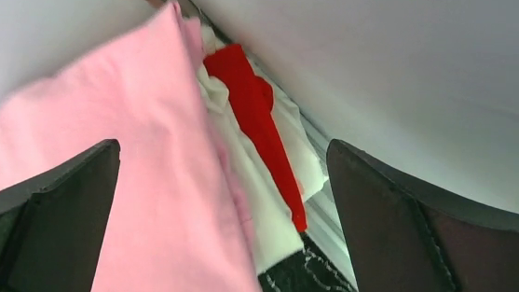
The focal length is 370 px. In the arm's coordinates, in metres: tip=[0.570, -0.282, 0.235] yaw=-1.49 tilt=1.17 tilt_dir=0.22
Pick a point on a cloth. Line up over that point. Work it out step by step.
Cloth: at (176, 263)
Going straight down, the gripper lands at: (283, 176)
Gap right in the picture ~ -0.065 m
Gap up in the picture ~ -0.059 m
Picture right, in the arm's axes = (cos(yaw), sin(yaw)) = (cos(-1.49), sin(-1.49)) = (0.081, -0.997)
Picture up, in the arm's axes = (-sin(yaw), cos(yaw)) = (0.997, 0.081)
Move = gap right * picture right + gap up * picture up = -0.065 * (0.081, -0.997) + (-0.059) * (0.997, 0.081) = (-0.064, 0.060) m
Target = tip + move = (0.570, -0.282) + (-0.064, 0.060) = (0.506, -0.222) m
Length of the move = sqrt((-0.064)**2 + 0.060**2) = 0.088 m
Already lined up (within 0.02 m)? 0.088 >= 0.02, so no
